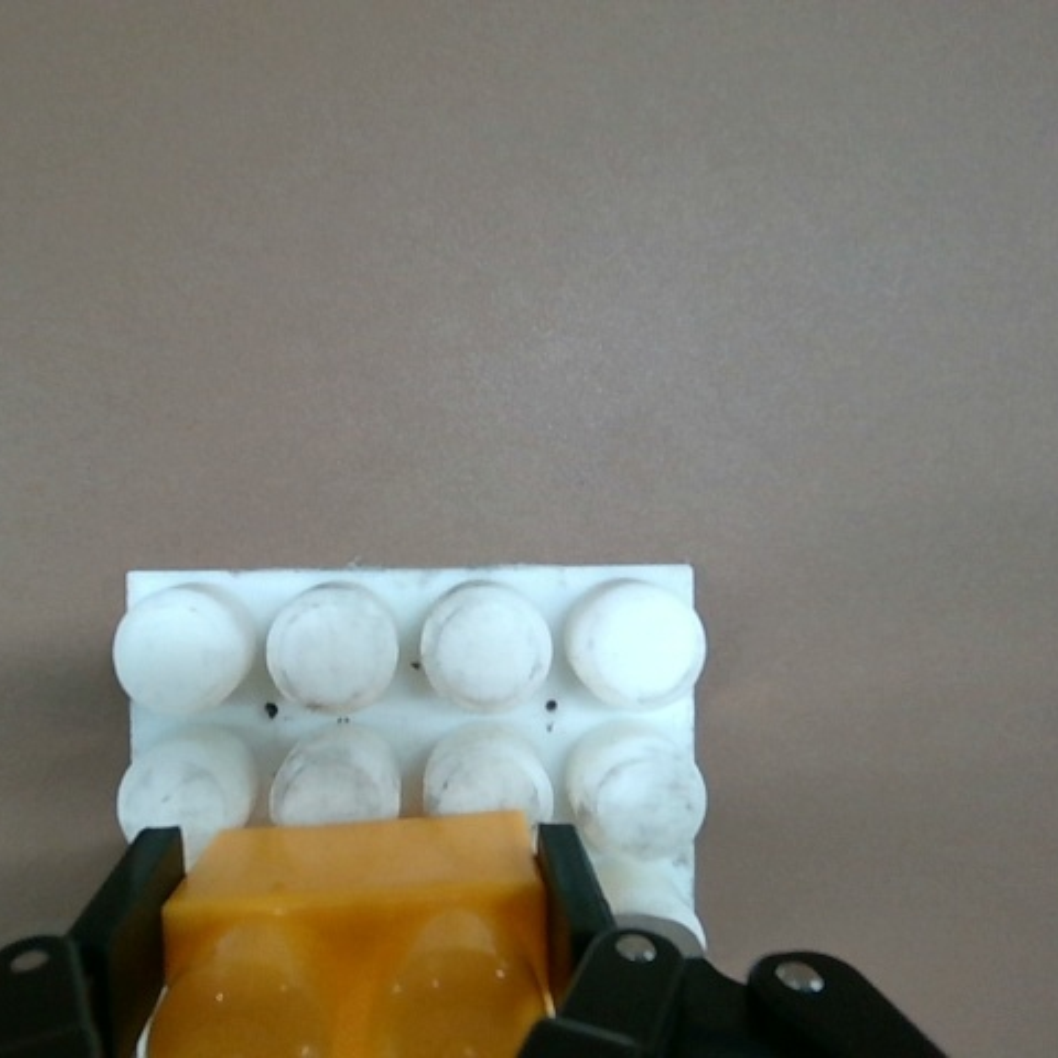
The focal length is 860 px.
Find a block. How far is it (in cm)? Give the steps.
Pixel: (353, 929)
Opposite edges: (164, 934), (547, 934)
Apparent span = 547 - 164 = 383 px
Physical span ≈ 5.9 cm
Distance = focal length · physical span / apparent span = 860 · 5.9 / 383 = 13.2 cm
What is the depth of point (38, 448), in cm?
19.5
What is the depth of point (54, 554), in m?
0.196
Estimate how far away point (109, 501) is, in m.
0.196
